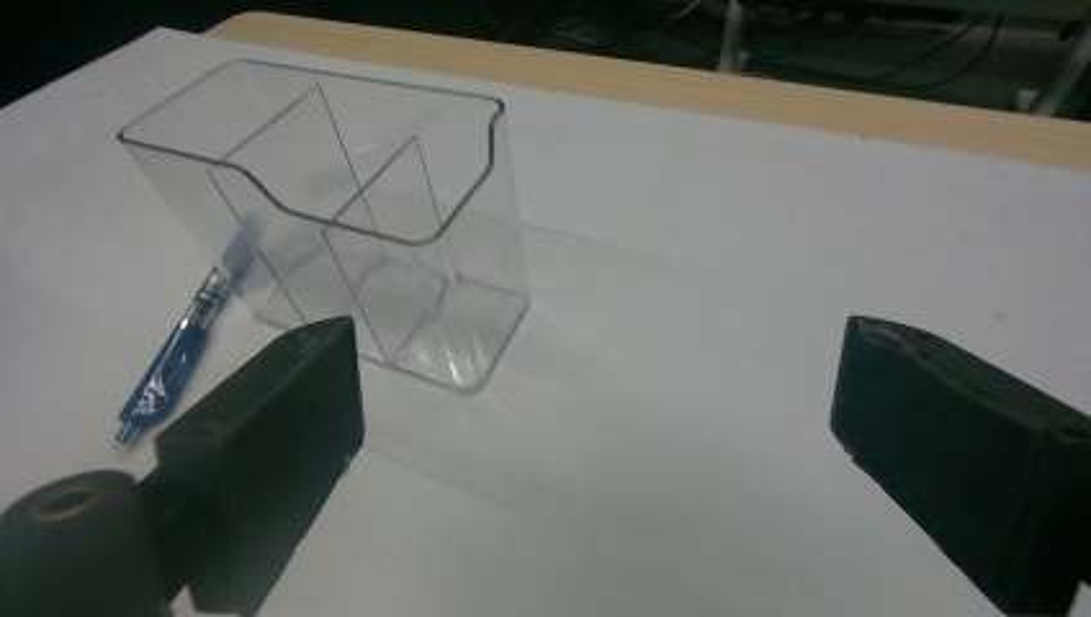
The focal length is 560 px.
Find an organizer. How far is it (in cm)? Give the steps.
Location: (330, 176)
Edges: (162, 195), (520, 250)
Apparent span = sqrt((520 - 162)**2 + (250 - 195)**2) = 362 px
Real span ~ 13.9 cm
Distance from the camera = focal length * real span / apparent span = 560 * 13.9 / 362 = 21.5 cm
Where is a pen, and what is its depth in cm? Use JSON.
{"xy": [158, 392], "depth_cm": 23.9}
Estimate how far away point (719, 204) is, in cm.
29.8
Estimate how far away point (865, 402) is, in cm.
8.5
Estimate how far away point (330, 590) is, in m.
0.188
